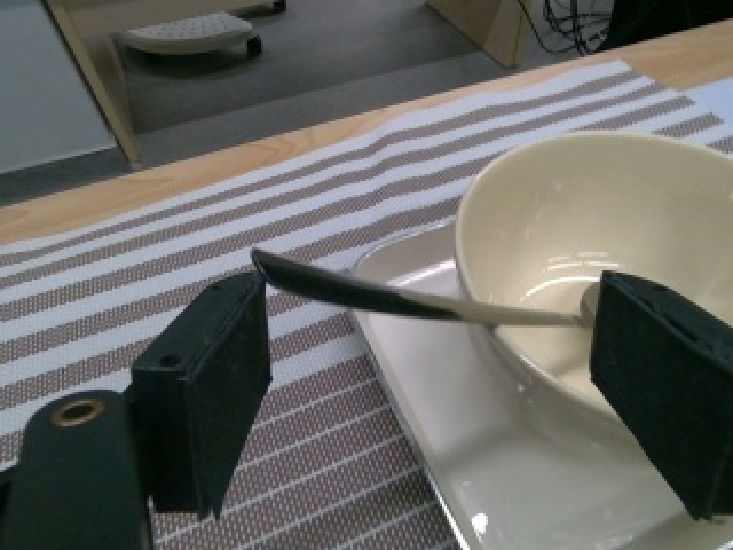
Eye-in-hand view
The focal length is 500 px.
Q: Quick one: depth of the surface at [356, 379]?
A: 197 mm
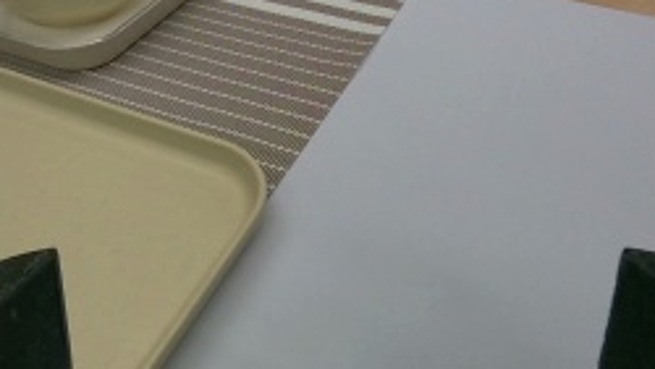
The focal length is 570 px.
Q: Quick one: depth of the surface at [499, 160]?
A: 267 mm
